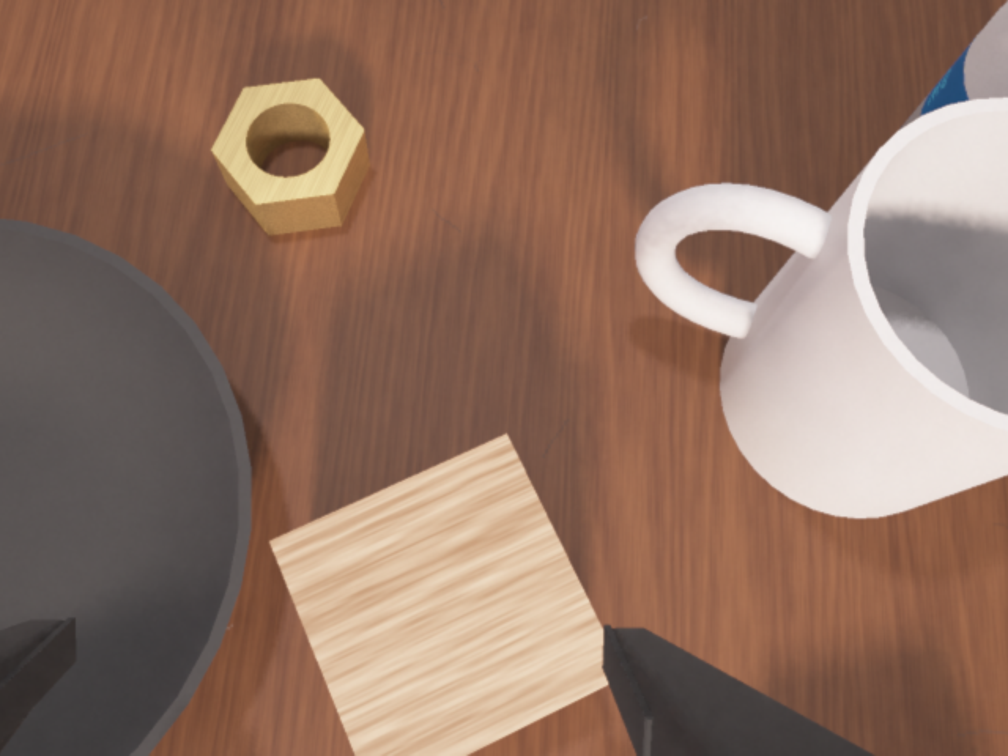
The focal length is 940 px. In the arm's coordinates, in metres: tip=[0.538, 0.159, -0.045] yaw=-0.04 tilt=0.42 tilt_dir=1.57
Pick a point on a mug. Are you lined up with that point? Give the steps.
Mug: pixel (953, 281)
Going straight down, the gripper lands at: (366, 648)
Gap right in the picture ~ 0.153 m
Gap up in the picture ~ 0.099 m
Picture right, in the arm's axes = (cos(yaw), sin(yaw)) = (cos(-0.04), sin(-0.04)) = (0.999, -0.040)
Picture up, in the arm's axes = (-sin(yaw), cos(yaw)) = (0.040, 0.999)
Move = gap right * picture right + gap up * picture up = 0.153 * (0.999, -0.040) + 0.099 * (0.040, 0.999) = (0.157, 0.093) m
Target = tip + move = (0.538, 0.159) + (0.157, 0.093) = (0.695, 0.252) m
Distance to move = sqrt(0.157**2 + 0.093**2) = 0.182 m
Lined up (within 0.02 m)? 0.182 >= 0.02, so no
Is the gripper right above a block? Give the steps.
Block: pixel (443, 608)
Going straight down, the gripper lands at: (366, 648)
Gap right in the picture ~ 0.016 m
Gap up in the picture ~ 0.009 m
Picture right, in the arm's axes = (cos(yaw), sin(yaw)) = (cos(-0.04), sin(-0.04)) = (0.999, -0.040)
Picture up, in the arm's axes = (-sin(yaw), cos(yaw)) = (0.040, 0.999)
Move = gap right * picture right + gap up * picture up = 0.016 * (0.999, -0.040) + 0.009 * (0.040, 0.999) = (0.016, 0.008) m
Target = tip + move = (0.538, 0.159) + (0.016, 0.008) = (0.554, 0.167) m
Distance to move = sqrt(0.016**2 + 0.008**2) = 0.018 m
Lined up (within 0.02 m)? 0.018 < 0.02, so yes
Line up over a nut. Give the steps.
Nut: pixel (277, 126)
Going straight down, the gripper lands at: (366, 648)
Gap right in the picture ~ -0.037 m
Gap up in the picture ~ 0.153 m
Picture right, in the arm's axes = (cos(yaw), sin(yaw)) = (cos(-0.04), sin(-0.04)) = (0.999, -0.040)
Picture up, in the arm's axes = (-sin(yaw), cos(yaw)) = (0.040, 0.999)
Move = gap right * picture right + gap up * picture up = -0.037 * (0.999, -0.040) + 0.153 * (0.040, 0.999) = (-0.031, 0.154) m
Target = tip + move = (0.538, 0.159) + (-0.031, 0.154) = (0.507, 0.313) m
Distance to move = sqrt((-0.031)**2 + 0.154**2) = 0.157 m
Lined up before the move (within 0.02 m)? 0.157 >= 0.02, so no
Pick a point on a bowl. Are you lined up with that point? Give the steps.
Bowl: pixel (11, 470)
Going straight down, the gripper lands at: (366, 648)
Gap right in the picture ~ -0.104 m
Gap up in the picture ~ 0.047 m
Picture right, in the arm's axes = (cos(yaw), sin(yaw)) = (cos(-0.04), sin(-0.04)) = (0.999, -0.040)
Picture up, in the arm's axes = (-sin(yaw), cos(yaw)) = (0.040, 0.999)
Move = gap right * picture right + gap up * picture up = -0.104 * (0.999, -0.040) + 0.047 * (0.040, 0.999) = (-0.102, 0.051) m
Target = tip + move = (0.538, 0.159) + (-0.102, 0.051) = (0.436, 0.210) m
Distance to move = sqrt((-0.102)**2 + 0.051**2) = 0.114 m
Lined up (within 0.02 m)? 0.114 >= 0.02, so no
